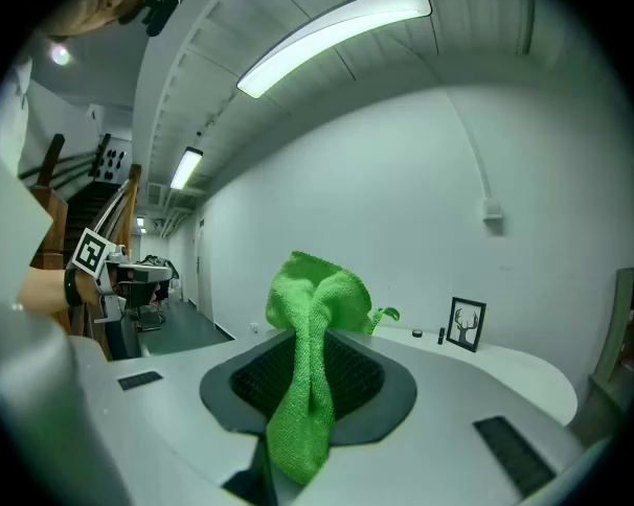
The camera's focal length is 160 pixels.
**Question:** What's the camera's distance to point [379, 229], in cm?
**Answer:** About 84.1 cm.

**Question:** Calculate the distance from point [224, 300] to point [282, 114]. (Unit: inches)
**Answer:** About 93.7 in.

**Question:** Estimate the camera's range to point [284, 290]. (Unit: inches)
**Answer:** About 4.8 in.

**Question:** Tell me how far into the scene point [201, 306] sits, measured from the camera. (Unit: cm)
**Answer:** About 259.2 cm.

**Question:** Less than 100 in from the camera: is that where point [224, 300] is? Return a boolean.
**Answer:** True

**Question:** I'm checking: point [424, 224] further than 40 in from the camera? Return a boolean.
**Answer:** False

